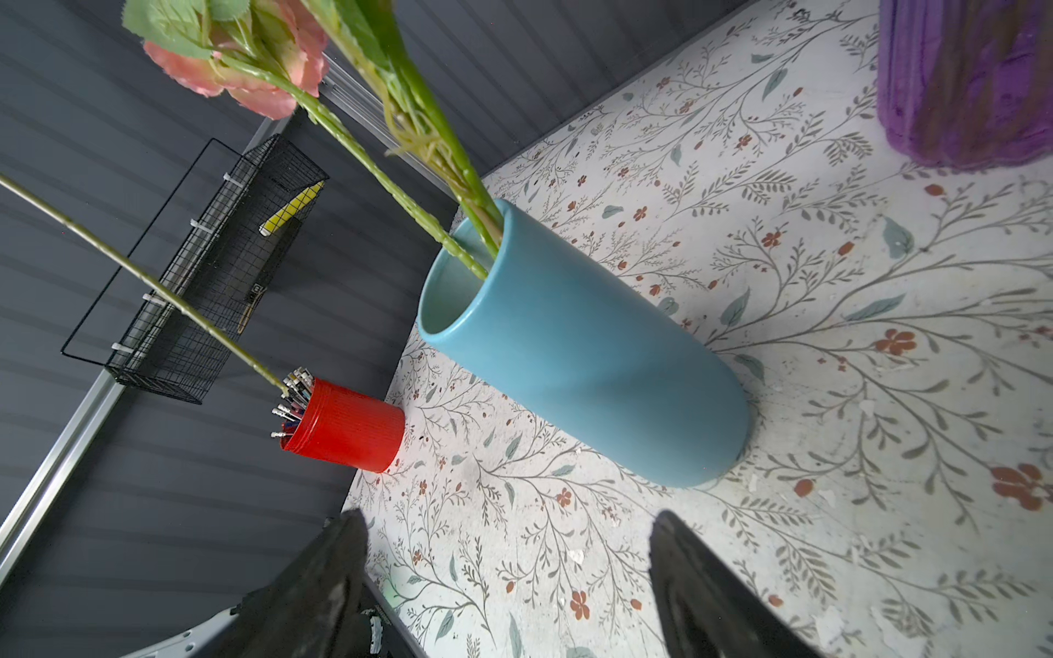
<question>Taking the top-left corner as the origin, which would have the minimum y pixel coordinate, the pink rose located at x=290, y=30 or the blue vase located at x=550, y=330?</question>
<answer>The pink rose.</answer>
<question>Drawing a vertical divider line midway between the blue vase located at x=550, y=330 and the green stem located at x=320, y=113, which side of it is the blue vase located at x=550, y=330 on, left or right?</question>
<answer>Right.</answer>
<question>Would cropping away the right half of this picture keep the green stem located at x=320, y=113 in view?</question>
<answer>Yes.</answer>
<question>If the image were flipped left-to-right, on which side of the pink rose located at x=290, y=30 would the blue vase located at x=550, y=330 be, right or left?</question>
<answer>Left.</answer>
